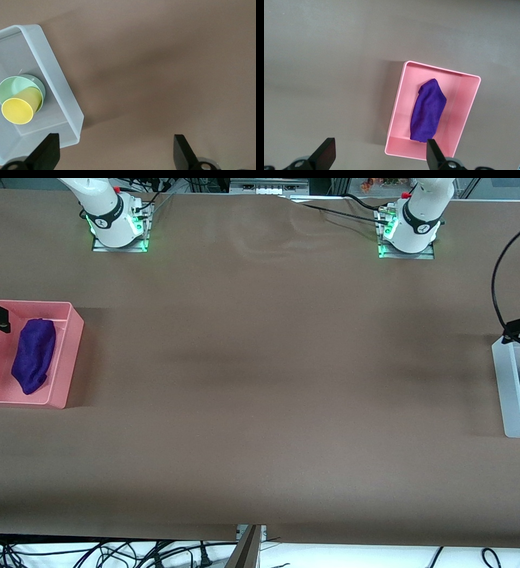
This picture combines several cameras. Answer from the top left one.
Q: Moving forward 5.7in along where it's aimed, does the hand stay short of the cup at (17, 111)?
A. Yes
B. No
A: A
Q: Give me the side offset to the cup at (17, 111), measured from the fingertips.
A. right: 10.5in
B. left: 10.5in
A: B
